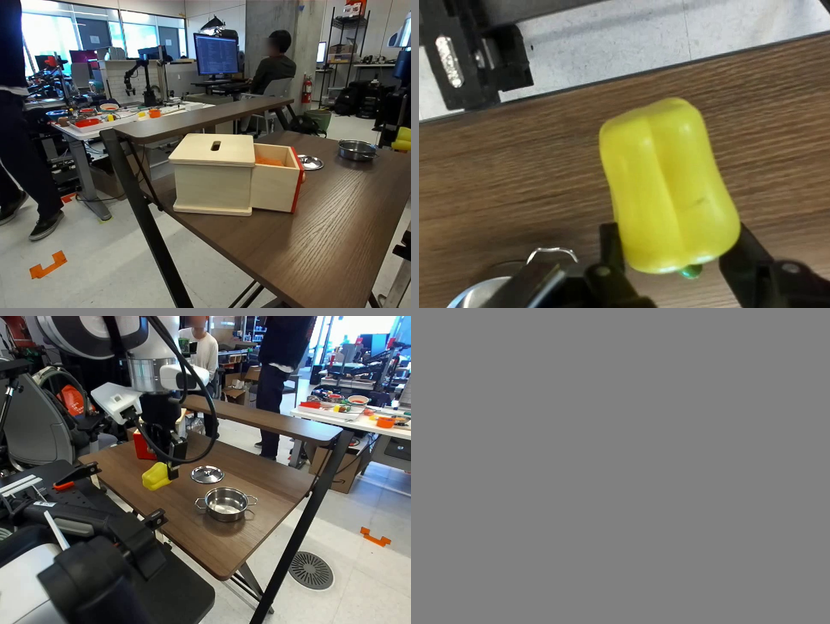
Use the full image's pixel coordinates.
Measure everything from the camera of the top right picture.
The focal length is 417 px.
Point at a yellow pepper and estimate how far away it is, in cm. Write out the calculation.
Position in the image: (665, 177)
Endpoints: (639, 108), (695, 275)
Size in the image = √((695 − 639)² + (275 − 108)²) = 176 px
Physical size ≈ 6.6 cm
Distance from the camera = focal length × physical size ÷ size in the image = 417 × 6.6 ÷ 176 = 15.6 cm
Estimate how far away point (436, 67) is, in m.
0.207
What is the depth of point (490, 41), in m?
0.237
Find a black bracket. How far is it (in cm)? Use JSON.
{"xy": [467, 85], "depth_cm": 21.6}
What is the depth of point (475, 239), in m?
0.280
